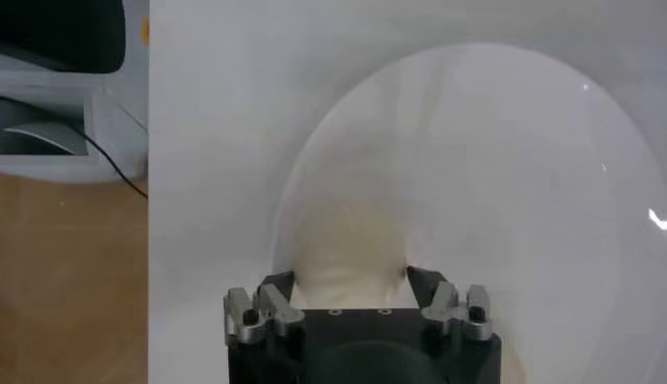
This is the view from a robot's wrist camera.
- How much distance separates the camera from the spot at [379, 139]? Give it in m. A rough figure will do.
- 0.25 metres from the camera.
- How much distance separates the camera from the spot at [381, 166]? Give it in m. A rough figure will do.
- 0.25 metres from the camera.
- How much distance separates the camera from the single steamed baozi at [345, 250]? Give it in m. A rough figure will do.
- 0.26 metres from the camera.
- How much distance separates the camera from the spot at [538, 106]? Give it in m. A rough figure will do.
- 0.26 metres from the camera.
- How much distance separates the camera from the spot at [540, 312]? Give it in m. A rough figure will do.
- 0.28 metres from the camera.
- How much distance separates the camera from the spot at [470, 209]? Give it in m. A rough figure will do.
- 0.27 metres from the camera.
